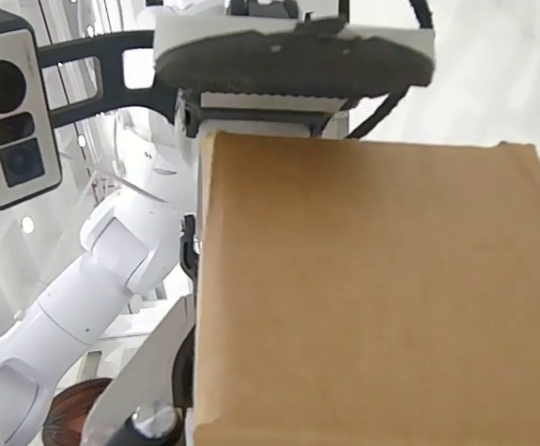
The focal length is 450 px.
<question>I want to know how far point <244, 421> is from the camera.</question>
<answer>about 0.062 m</answer>
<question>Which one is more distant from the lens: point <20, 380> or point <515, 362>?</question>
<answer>point <20, 380></answer>
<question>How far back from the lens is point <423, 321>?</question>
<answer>about 0.076 m</answer>
